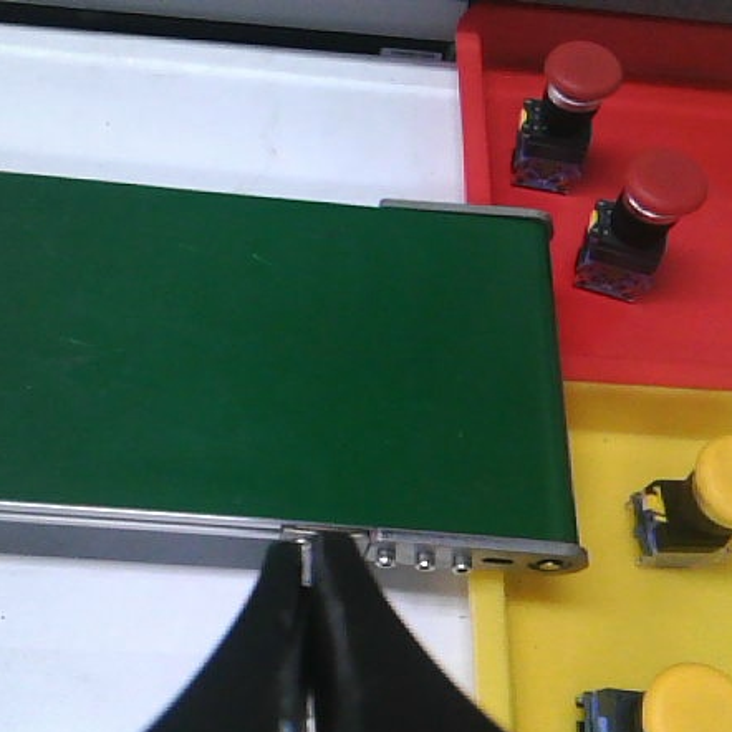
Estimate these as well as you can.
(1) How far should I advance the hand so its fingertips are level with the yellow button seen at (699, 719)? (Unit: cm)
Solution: 11.3 cm
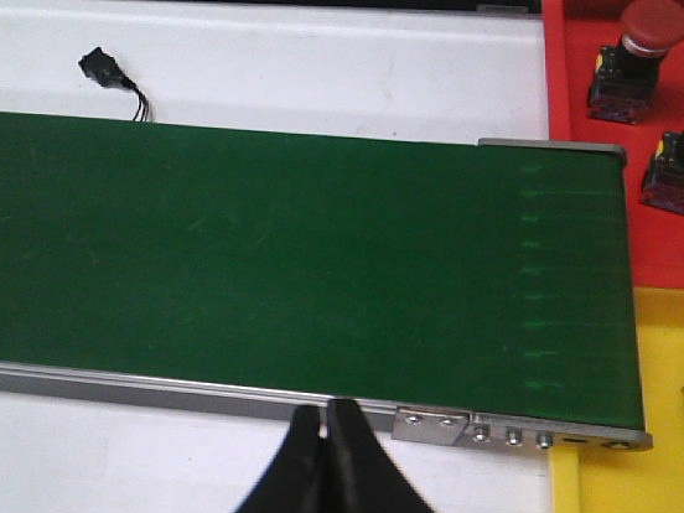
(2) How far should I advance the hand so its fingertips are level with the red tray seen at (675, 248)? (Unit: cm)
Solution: 26.7 cm
